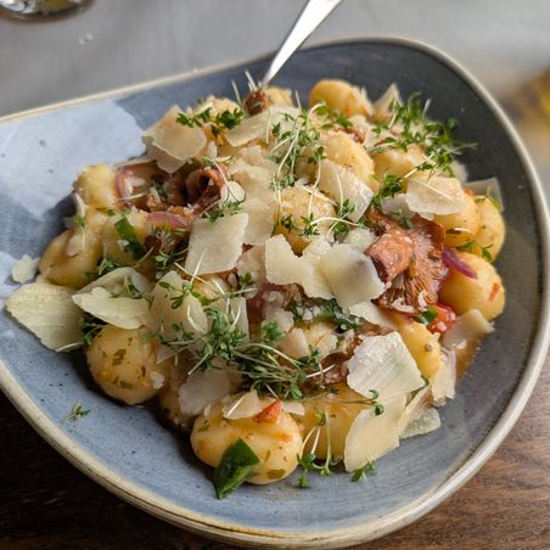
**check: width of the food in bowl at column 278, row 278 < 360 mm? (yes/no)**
yes

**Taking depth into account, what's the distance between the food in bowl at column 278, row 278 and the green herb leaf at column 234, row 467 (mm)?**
Somewhere around 68 mm.

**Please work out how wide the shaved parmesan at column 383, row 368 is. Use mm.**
26 mm

